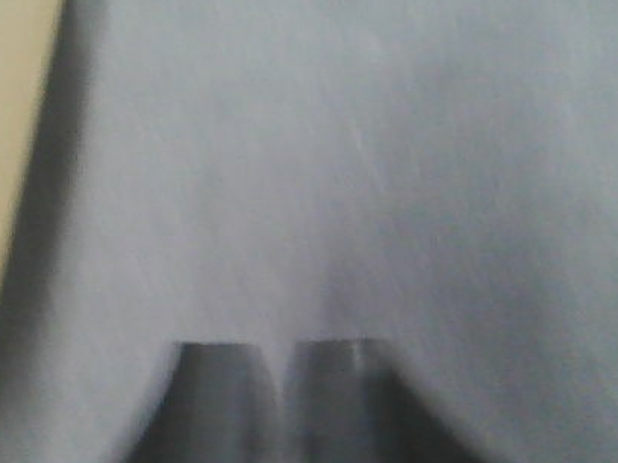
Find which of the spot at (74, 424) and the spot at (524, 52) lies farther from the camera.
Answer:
spot at (524, 52)
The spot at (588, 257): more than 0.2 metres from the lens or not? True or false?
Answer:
true
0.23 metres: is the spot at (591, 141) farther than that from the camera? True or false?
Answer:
true
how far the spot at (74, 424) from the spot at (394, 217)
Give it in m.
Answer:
0.16
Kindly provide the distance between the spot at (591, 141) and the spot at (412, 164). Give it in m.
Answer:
0.08
